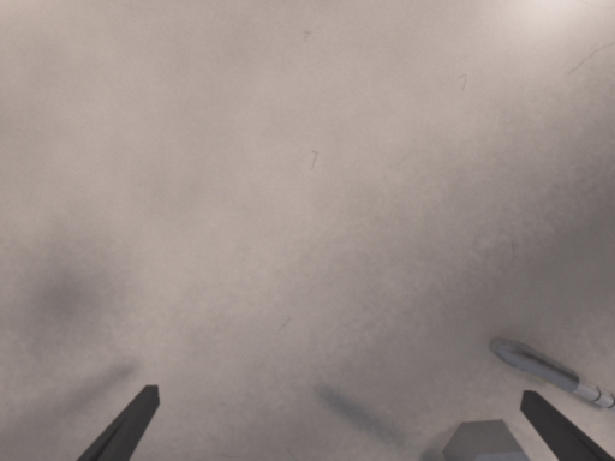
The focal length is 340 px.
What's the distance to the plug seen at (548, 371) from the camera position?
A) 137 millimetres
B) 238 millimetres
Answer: A
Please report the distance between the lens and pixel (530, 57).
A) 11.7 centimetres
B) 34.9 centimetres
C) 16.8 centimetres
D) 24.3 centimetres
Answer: A
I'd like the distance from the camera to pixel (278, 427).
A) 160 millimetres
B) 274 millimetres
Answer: A
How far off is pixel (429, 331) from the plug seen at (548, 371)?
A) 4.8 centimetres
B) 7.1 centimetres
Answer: A
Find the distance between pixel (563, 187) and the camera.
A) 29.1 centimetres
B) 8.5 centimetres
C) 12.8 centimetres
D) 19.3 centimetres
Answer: C
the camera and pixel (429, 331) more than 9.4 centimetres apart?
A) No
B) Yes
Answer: B
